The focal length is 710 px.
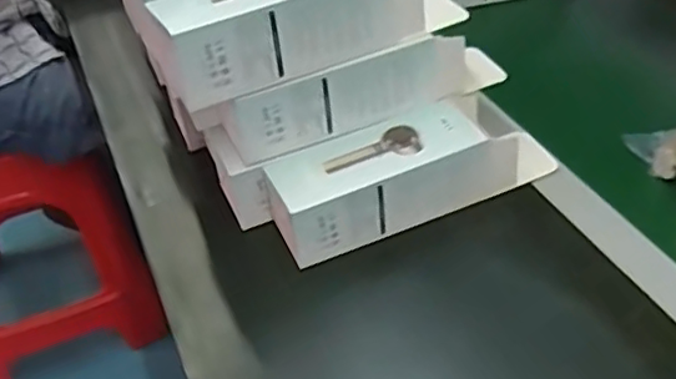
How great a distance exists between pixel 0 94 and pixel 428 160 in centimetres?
76.7

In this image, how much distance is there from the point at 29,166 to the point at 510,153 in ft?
2.669

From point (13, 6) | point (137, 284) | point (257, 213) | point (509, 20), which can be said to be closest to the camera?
point (257, 213)

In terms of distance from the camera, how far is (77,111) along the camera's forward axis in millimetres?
1078

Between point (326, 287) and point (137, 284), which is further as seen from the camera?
point (137, 284)

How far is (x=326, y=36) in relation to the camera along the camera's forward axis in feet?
1.619

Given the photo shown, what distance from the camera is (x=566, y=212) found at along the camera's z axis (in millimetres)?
549

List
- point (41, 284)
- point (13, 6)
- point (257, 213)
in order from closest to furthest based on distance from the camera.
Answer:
point (257, 213)
point (13, 6)
point (41, 284)

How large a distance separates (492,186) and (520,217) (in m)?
0.035

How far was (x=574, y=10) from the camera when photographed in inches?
34.09

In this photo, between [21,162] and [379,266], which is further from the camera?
[21,162]

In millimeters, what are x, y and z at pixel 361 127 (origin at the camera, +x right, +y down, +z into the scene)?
(18, -48, 547)

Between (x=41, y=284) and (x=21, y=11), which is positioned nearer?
(x=21, y=11)

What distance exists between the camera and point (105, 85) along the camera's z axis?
29.68 inches

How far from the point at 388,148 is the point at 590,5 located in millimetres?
488

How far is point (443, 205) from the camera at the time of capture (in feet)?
1.810

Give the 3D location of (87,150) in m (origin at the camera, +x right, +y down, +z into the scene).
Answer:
(-0.380, -0.060, 1.073)

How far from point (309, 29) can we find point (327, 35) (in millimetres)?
16

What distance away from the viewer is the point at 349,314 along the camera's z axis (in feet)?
1.706

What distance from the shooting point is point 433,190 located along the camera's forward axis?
1.759ft

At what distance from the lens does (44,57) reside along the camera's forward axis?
1074 mm

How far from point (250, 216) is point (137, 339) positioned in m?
0.946

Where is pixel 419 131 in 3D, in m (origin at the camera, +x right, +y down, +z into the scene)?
(0.062, -0.044, 0.539)
